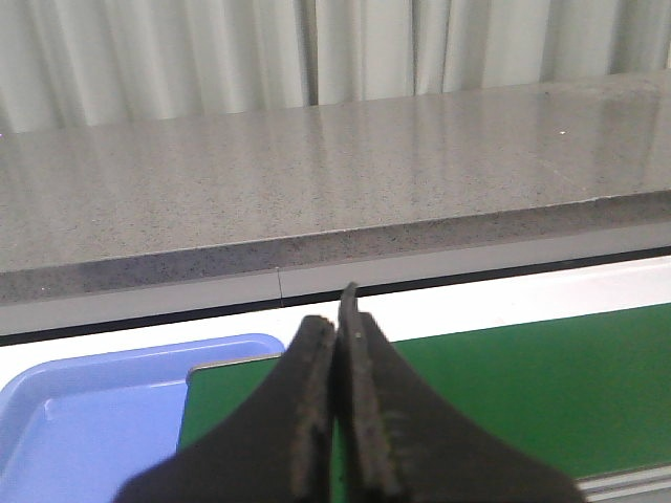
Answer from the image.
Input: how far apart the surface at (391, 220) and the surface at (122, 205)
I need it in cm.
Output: Roughly 34.3 centimeters
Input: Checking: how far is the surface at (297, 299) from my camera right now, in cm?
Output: Roughly 59.8 centimeters
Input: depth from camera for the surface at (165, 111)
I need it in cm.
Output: Roughly 103.9 centimeters
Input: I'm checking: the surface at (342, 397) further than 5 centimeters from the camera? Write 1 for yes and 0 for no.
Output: 1
